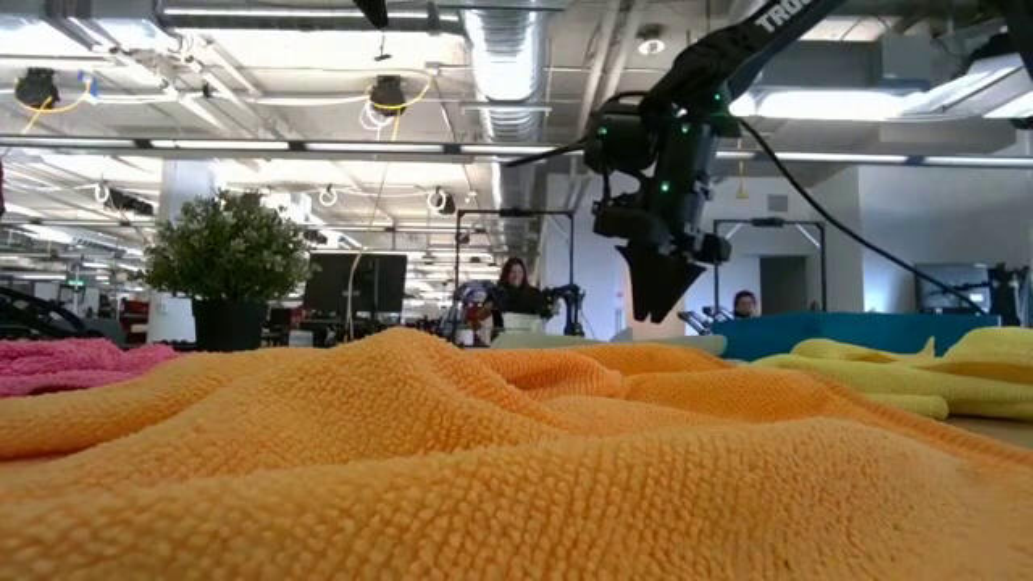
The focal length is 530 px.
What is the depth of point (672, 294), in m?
0.560
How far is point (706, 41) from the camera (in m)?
0.514
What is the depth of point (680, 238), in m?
0.560
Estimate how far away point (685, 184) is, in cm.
51.3
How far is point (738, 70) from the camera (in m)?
0.505
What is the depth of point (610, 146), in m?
0.555
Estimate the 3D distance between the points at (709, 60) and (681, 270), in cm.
20.6
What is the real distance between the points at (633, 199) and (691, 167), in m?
0.066
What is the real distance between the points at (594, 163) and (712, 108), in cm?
13.1
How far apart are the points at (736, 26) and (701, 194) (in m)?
0.164
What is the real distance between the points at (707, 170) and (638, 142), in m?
0.074
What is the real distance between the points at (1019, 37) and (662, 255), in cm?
33.1
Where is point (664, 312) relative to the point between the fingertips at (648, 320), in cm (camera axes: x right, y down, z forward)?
1.9, -0.8, 0.9
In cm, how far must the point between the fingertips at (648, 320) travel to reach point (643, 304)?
3.2
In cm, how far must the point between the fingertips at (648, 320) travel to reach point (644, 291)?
4.3
